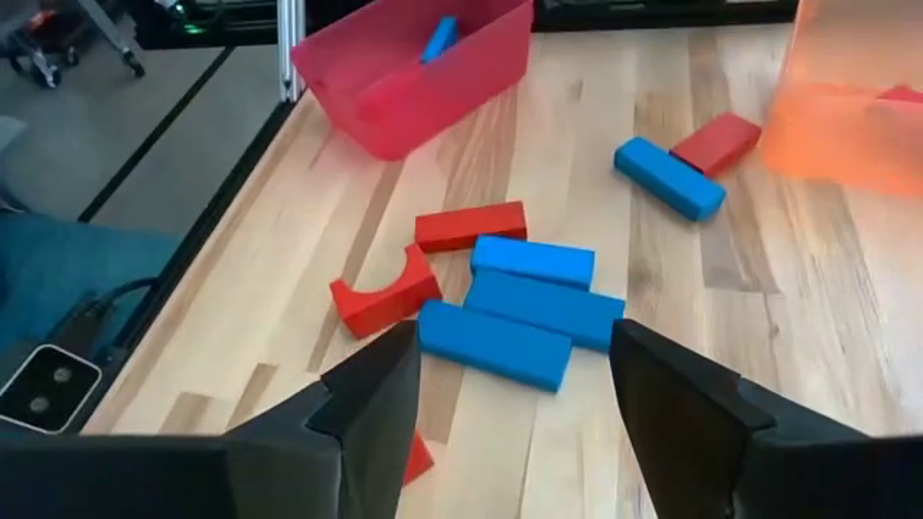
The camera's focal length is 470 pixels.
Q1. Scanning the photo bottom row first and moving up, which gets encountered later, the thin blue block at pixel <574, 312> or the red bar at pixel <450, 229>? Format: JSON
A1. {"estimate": "the red bar"}

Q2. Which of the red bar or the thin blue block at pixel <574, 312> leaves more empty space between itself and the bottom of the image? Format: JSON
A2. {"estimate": "the red bar"}

